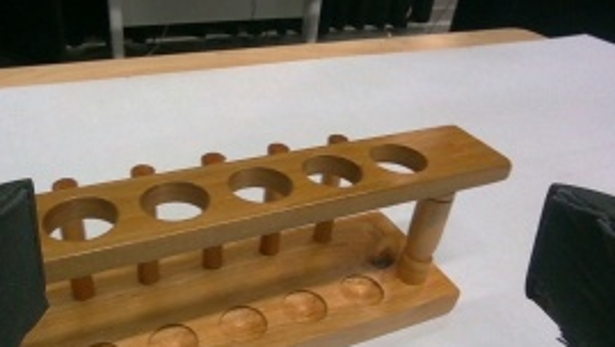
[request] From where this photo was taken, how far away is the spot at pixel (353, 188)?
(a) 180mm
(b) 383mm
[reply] a
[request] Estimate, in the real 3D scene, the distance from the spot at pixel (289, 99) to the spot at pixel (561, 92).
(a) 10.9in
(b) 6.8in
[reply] a
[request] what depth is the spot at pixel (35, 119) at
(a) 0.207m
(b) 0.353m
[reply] b
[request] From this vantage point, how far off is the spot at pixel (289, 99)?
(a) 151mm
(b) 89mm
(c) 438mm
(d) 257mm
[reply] c
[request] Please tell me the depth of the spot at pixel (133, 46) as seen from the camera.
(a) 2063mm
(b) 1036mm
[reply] a
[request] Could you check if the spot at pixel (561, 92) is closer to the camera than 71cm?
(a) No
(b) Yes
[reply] b
